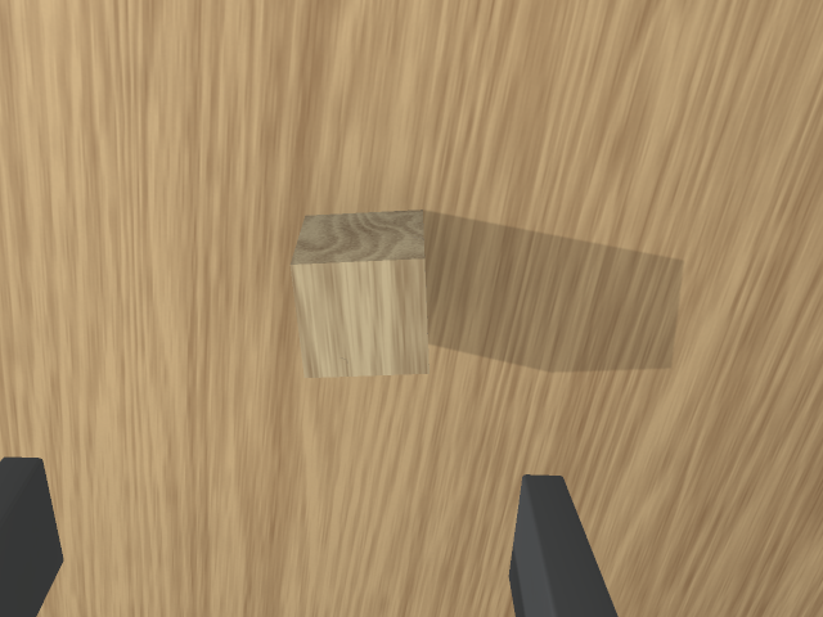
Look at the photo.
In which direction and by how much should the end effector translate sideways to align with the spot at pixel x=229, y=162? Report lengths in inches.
0.8in left

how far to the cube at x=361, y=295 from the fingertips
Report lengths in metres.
0.059m

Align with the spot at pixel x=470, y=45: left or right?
right

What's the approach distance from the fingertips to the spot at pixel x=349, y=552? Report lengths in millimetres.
84mm

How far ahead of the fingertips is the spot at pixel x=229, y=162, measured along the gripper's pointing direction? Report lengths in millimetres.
85mm

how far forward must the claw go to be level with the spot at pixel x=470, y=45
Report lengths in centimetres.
8.4cm

